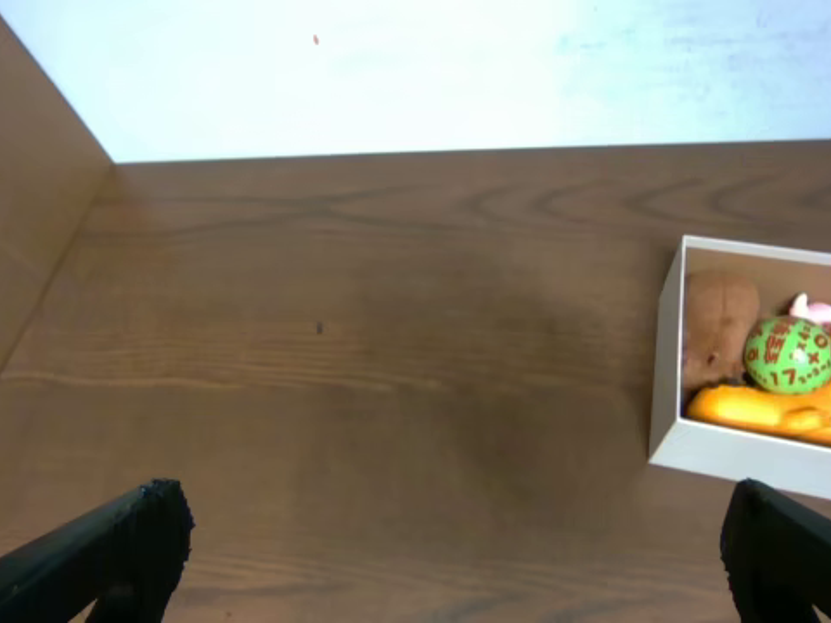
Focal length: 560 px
Operator: Where the yellow-orange toy seen at (x=812, y=416) currently is, that's where the brown toy seen at (x=721, y=293) should go; what's the move in the camera's left/right, up/down and forward/back directions? I need it in millimetres.
Robot: right by 48; down by 99; back by 51
Operator: Toward the green ball-like toy seen at (x=790, y=345), how far does the brown toy seen at (x=721, y=293) need to go in each camera direction: left/right, up/down, forward/back? I need it in millimetres.
Robot: right by 31; down by 43; back by 50
